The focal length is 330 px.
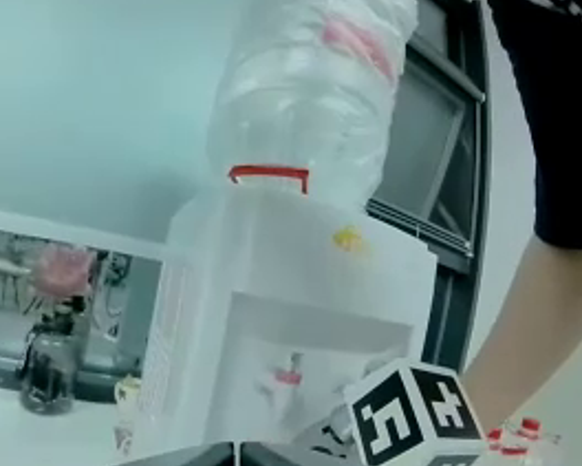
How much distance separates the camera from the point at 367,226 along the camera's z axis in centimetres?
42.0

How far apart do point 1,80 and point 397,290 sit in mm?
1180

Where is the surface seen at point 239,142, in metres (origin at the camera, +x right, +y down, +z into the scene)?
(-0.070, -0.127, 0.459)

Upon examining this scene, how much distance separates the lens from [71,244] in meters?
0.92

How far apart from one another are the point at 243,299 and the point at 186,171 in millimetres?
845

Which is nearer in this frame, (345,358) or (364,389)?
(364,389)

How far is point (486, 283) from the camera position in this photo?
1.46 meters

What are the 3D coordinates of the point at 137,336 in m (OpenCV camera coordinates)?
(-0.513, 0.345, 1.002)

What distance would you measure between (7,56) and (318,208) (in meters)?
1.09

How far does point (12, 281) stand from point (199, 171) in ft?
2.37

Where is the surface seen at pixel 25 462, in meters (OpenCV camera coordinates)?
(-0.534, 0.461, 0.445)

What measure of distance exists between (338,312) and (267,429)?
0.17 m

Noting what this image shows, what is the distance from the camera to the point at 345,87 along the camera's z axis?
46.8 cm

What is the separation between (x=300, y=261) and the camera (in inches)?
14.33

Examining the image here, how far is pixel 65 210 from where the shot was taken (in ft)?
2.85

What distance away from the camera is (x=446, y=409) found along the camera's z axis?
215 millimetres

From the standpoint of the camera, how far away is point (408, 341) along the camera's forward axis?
17.74 inches

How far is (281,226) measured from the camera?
0.35 meters

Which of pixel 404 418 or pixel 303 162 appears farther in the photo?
pixel 303 162

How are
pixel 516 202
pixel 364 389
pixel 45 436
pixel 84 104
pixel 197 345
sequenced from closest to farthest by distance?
1. pixel 364 389
2. pixel 197 345
3. pixel 45 436
4. pixel 84 104
5. pixel 516 202

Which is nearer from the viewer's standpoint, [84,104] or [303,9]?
[303,9]

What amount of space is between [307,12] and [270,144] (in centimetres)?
20.7

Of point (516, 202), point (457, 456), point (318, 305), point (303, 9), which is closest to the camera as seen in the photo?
point (457, 456)
